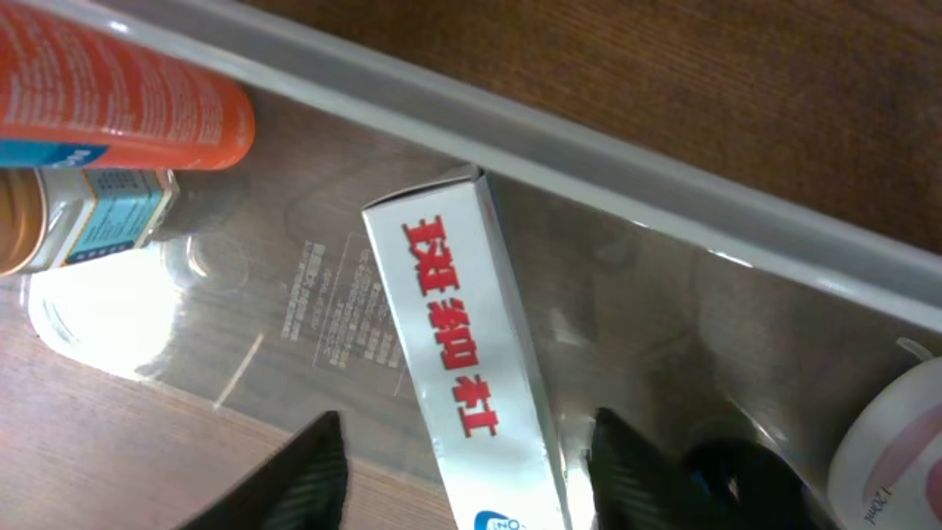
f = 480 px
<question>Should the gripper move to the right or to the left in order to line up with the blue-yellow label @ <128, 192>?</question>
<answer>Left</answer>
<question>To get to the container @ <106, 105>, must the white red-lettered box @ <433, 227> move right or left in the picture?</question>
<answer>Left</answer>
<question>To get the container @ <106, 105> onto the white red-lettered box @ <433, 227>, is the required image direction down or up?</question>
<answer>Down</answer>
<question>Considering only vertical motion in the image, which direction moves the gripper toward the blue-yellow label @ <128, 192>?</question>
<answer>Up</answer>
